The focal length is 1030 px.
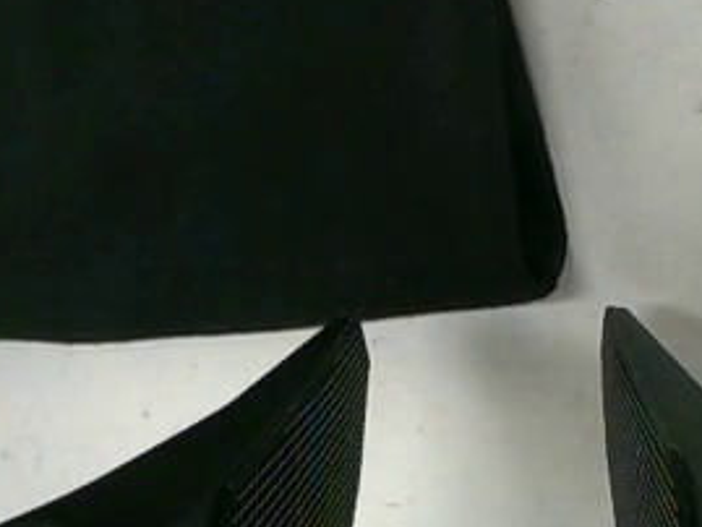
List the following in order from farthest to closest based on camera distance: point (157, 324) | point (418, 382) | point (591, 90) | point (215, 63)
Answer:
point (157, 324)
point (215, 63)
point (418, 382)
point (591, 90)

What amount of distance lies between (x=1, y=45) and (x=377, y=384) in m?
0.14

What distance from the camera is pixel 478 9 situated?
0.16 m

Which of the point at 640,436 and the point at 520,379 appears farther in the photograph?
the point at 520,379

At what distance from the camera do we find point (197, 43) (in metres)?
0.21

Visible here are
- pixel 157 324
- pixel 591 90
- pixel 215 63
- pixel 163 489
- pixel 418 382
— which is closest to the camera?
pixel 163 489

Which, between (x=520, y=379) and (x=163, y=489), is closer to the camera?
(x=163, y=489)

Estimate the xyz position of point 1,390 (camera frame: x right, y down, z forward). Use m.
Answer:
(-0.095, 0.034, 0.303)

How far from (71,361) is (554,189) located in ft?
0.52

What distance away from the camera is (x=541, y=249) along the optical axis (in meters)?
0.16

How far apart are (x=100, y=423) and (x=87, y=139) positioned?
0.237ft

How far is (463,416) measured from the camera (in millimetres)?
184

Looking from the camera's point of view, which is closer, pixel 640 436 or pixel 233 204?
pixel 640 436

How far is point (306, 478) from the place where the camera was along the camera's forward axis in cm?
10.6

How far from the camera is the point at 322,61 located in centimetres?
18.9

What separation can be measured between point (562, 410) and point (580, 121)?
48 millimetres

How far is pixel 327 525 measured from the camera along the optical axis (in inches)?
4.58

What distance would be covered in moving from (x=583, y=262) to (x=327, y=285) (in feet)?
0.18

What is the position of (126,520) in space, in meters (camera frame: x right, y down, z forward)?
(-0.017, 0.020, 0.083)

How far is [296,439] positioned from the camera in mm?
103

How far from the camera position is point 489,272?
17.0cm

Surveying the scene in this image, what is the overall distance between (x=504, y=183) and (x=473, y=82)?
0.02 m

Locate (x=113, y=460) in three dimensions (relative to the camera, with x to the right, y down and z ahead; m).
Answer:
(-0.057, 0.048, 0.269)
